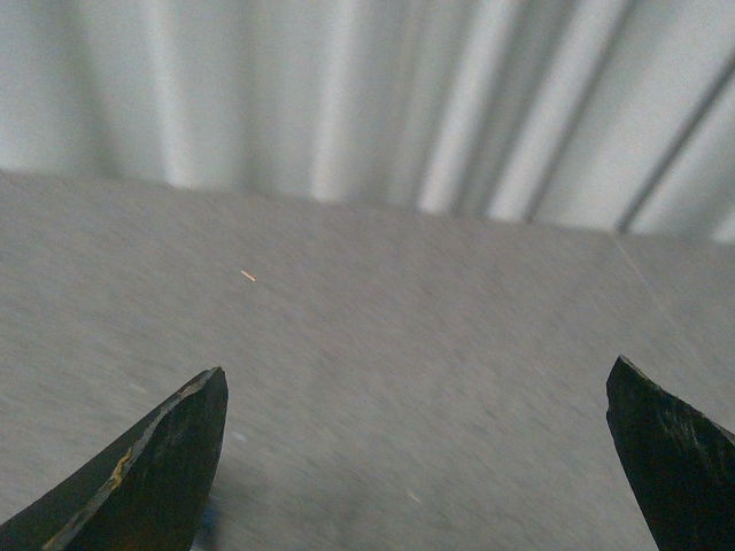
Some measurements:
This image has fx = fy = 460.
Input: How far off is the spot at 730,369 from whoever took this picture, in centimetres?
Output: 40.3 centimetres.
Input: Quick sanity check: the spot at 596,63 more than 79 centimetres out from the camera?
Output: No.
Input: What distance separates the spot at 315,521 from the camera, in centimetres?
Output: 25.2 centimetres.
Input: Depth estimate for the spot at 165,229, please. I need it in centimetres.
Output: 41.2 centimetres.
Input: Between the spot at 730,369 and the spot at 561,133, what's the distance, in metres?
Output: 0.265 metres.
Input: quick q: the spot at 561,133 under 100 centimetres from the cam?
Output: Yes.
